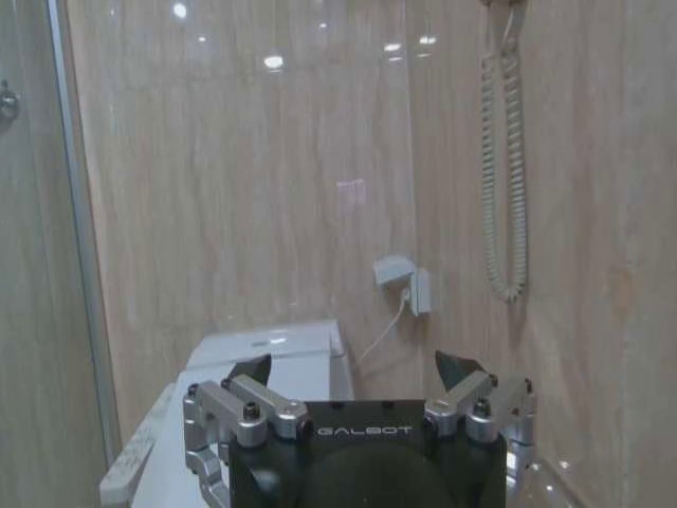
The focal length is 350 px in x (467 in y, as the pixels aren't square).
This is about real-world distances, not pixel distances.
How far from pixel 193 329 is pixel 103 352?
30.3 centimetres

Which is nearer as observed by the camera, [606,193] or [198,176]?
[606,193]

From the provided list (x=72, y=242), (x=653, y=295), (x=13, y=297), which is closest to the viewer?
(x=653, y=295)

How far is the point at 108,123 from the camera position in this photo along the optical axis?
3.680 ft

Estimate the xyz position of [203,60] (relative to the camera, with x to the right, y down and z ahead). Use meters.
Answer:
(-0.447, -0.486, 1.108)

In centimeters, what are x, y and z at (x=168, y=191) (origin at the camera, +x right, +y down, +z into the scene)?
(-56.8, -17.2, 112.6)

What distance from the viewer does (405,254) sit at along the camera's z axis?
109.5 centimetres

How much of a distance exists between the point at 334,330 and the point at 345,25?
72.7 centimetres

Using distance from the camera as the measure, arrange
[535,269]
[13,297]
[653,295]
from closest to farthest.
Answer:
[653,295]
[535,269]
[13,297]

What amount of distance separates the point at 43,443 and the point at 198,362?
585mm

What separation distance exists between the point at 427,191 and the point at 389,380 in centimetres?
47.1

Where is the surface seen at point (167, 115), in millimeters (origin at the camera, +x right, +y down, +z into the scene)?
(-570, -356, 1121)

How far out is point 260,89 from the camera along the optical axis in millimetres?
1104

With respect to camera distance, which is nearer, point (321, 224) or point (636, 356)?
point (636, 356)

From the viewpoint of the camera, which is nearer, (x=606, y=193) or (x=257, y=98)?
(x=606, y=193)

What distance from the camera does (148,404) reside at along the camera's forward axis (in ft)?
3.665

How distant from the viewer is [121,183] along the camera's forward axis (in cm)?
112.5

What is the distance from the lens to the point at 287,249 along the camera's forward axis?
3.692 ft

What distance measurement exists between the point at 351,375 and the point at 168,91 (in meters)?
0.916

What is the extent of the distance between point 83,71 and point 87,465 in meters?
0.969

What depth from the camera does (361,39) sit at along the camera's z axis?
3.597ft

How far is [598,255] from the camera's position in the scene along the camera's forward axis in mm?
332

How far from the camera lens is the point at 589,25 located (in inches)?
13.09
